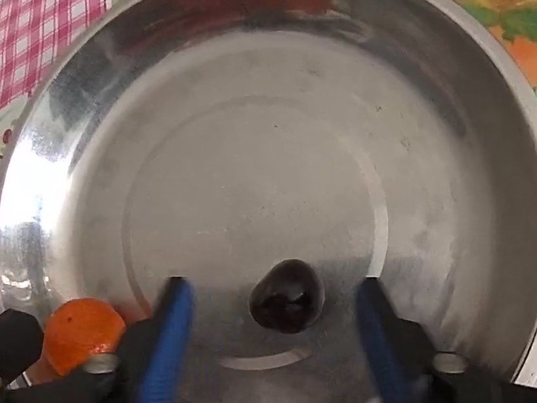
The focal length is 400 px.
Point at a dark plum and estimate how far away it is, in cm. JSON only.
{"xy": [286, 303], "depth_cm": 12.9}
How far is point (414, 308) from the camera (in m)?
0.139
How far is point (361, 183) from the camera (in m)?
0.157
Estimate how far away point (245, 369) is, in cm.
14.8
